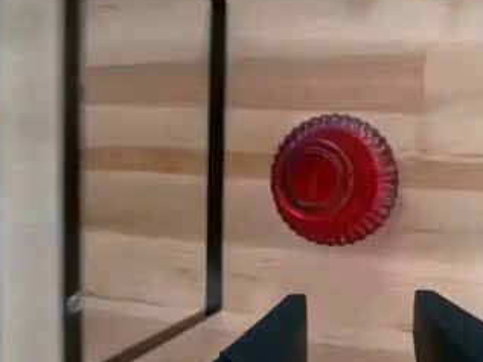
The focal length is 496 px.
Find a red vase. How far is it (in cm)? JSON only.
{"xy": [334, 180], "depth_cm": 19.9}
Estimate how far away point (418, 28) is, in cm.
29.2
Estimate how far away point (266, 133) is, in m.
0.32
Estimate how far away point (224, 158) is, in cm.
32.2
